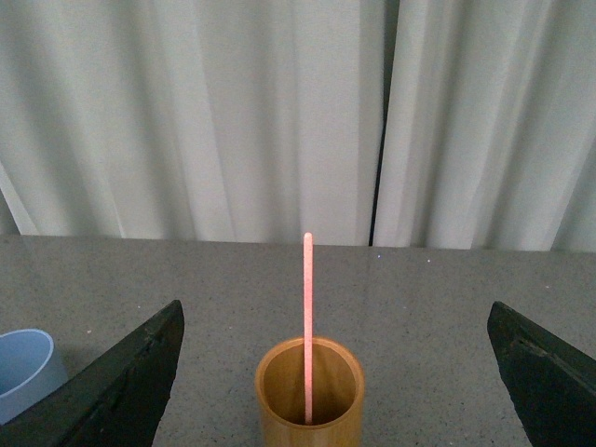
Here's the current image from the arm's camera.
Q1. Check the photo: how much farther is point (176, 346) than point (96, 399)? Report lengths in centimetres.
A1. 3.0

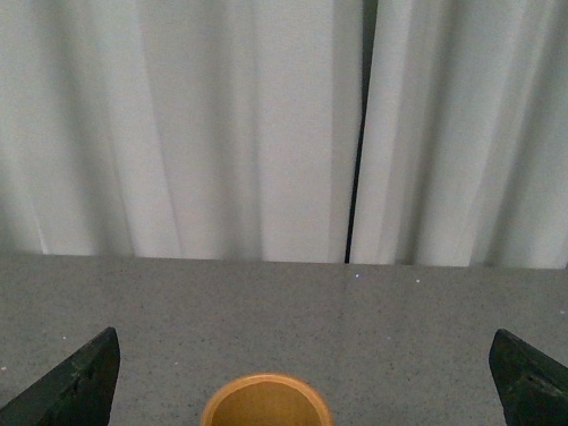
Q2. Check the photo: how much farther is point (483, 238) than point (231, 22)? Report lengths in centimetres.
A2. 11.9

